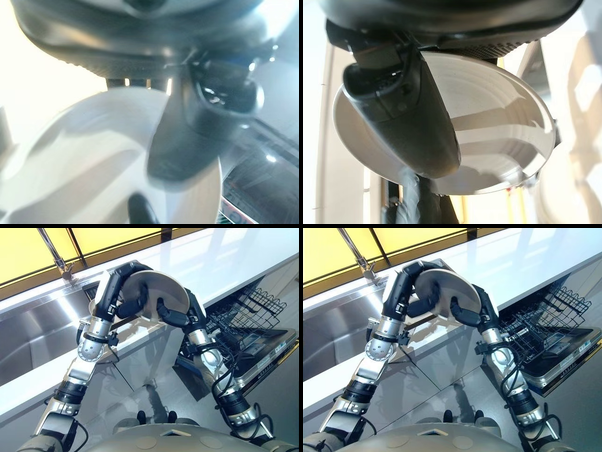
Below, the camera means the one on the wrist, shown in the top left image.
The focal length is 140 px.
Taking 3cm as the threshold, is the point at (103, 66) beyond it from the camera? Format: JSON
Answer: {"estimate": true}
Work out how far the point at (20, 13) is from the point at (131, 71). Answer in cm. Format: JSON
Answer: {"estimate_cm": 4.2}
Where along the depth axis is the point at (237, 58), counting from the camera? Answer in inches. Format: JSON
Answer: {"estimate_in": 2.9}
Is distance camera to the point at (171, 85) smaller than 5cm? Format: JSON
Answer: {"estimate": false}
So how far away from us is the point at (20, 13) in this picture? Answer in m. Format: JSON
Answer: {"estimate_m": 0.047}
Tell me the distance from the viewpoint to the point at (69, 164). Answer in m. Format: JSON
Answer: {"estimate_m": 0.069}
